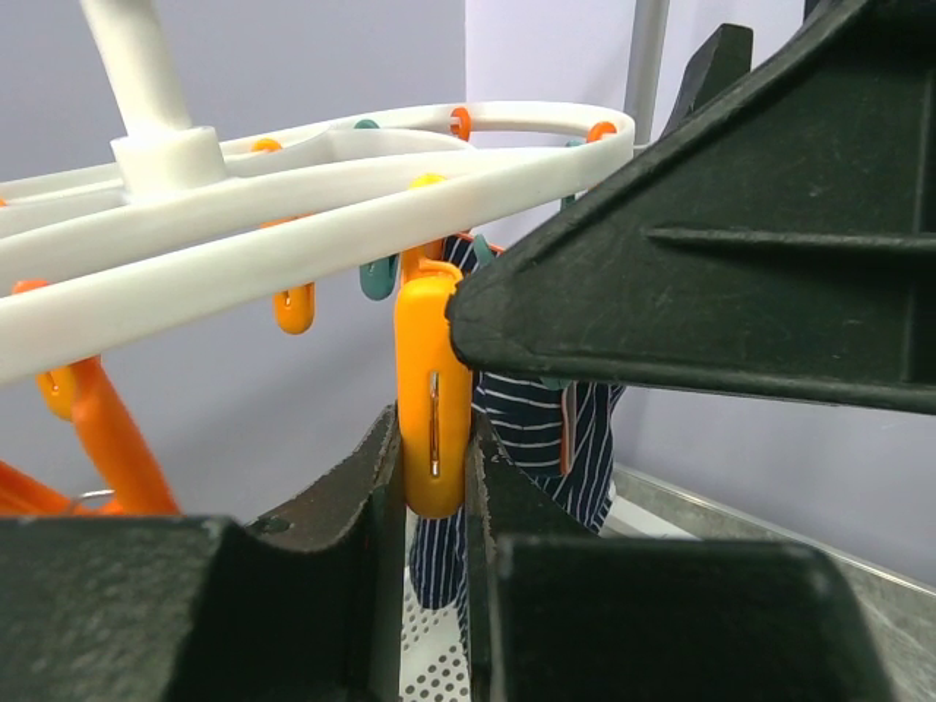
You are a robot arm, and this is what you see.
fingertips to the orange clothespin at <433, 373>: 38mm.
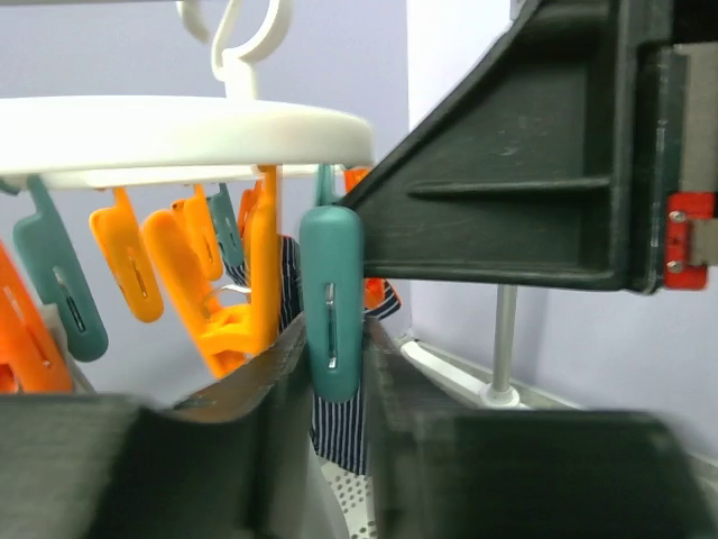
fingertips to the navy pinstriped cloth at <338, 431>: 308mm.
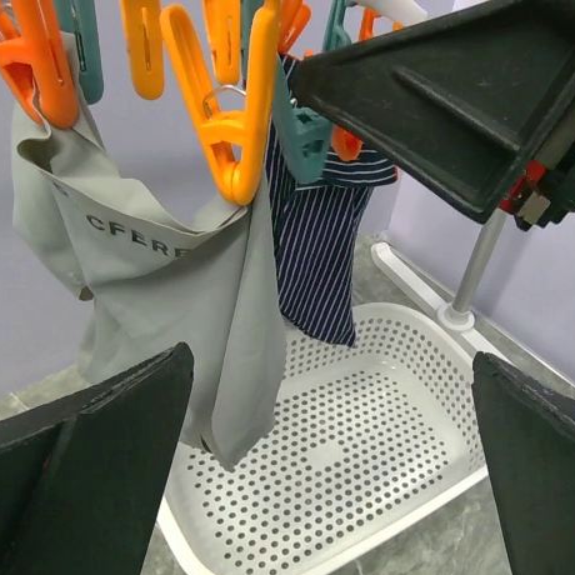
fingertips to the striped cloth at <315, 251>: 284mm.
